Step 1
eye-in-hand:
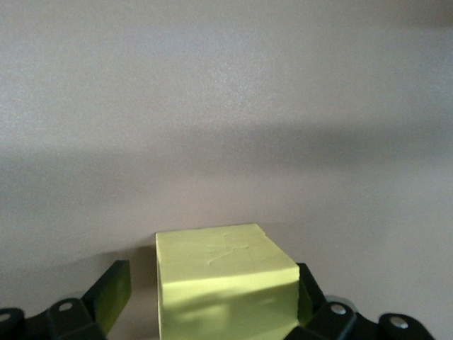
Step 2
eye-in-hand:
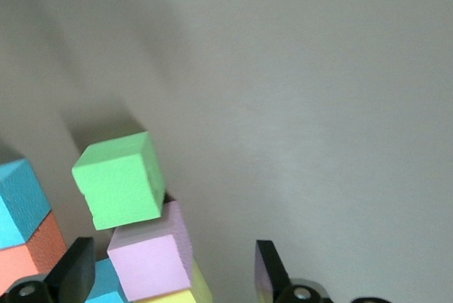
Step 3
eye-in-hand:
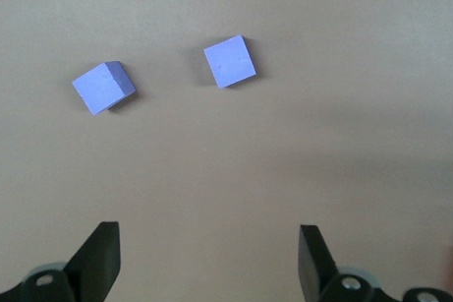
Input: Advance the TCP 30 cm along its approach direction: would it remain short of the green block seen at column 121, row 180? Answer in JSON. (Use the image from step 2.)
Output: {"result": false}
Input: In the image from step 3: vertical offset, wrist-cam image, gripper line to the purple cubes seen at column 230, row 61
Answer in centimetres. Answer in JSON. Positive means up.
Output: {"up_cm": 9.3}
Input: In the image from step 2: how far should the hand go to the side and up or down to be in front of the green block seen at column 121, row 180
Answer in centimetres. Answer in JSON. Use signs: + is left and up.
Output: {"left_cm": 5.0, "up_cm": 1.3}
